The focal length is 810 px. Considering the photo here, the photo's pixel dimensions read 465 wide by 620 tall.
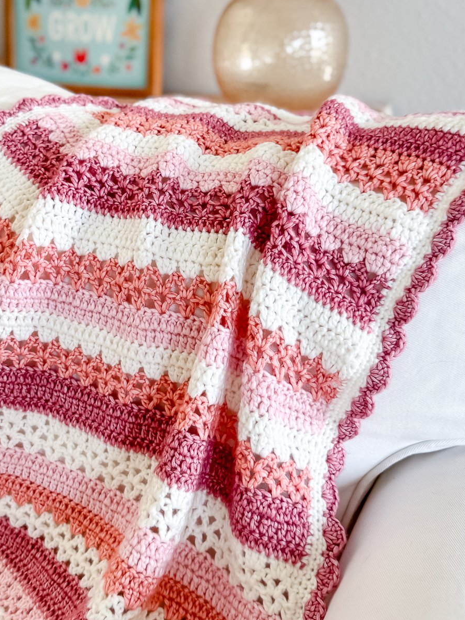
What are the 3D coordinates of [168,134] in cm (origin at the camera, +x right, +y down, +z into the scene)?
(-6, -17, 78)

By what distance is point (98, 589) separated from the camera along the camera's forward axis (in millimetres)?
669

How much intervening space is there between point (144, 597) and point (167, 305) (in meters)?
0.24

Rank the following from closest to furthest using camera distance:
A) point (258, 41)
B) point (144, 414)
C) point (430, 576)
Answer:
point (430, 576), point (144, 414), point (258, 41)

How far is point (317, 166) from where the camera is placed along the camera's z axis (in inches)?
26.2

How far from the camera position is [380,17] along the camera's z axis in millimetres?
1454

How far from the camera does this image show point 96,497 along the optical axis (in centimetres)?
72

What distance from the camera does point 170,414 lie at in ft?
2.26

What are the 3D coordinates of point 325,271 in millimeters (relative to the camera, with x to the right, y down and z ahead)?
(74, -30, 649)

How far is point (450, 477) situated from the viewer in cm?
66

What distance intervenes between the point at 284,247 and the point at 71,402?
25 centimetres

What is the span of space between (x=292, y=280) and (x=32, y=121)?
0.35 m

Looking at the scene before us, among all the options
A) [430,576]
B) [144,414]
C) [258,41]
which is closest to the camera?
[430,576]

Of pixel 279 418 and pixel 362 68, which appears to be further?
pixel 362 68

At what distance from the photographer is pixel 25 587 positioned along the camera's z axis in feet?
2.38

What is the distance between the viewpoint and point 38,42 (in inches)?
64.6

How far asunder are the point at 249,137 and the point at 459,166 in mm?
230

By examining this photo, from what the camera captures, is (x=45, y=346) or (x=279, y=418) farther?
(x=45, y=346)

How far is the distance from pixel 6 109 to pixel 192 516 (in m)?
0.47

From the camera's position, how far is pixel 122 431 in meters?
0.71

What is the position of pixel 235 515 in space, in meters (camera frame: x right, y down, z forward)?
(0.00, 0.16, 0.64)

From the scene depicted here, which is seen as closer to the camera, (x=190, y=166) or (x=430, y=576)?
(x=430, y=576)

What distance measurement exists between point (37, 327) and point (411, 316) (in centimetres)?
34
